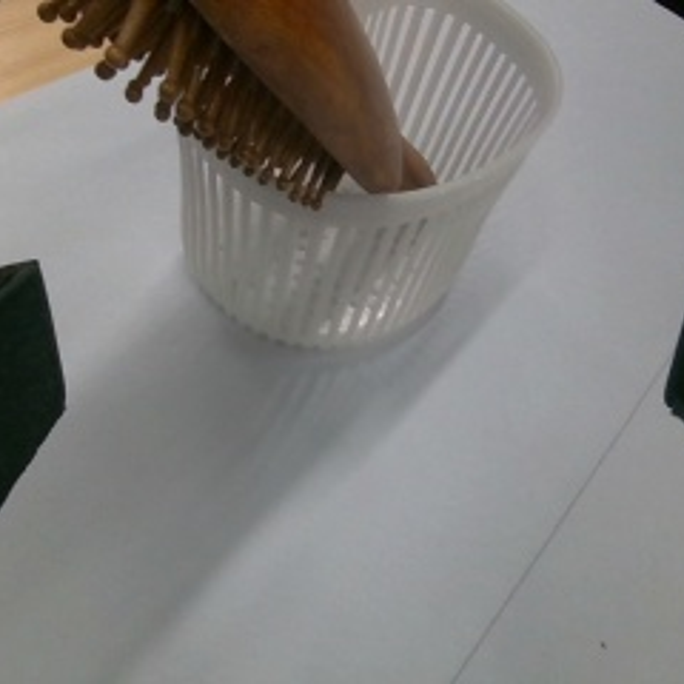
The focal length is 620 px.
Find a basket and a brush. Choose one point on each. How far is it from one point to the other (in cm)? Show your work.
Basket: at (326, 277), depth ≈ 20.0 cm
Brush: at (297, 89), depth ≈ 11.5 cm
Gap across the image ≈ 2.7 cm
Depth gap = 20.0 - 11.5 = 8.5 cm
Total distance = sqrt(gap across the image^2 + depth gap^2) = sqrt(2.7^2 + 8.5^2) = 8.9 cm
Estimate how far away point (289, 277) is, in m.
0.203
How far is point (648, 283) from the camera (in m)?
0.305
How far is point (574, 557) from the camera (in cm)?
22.1
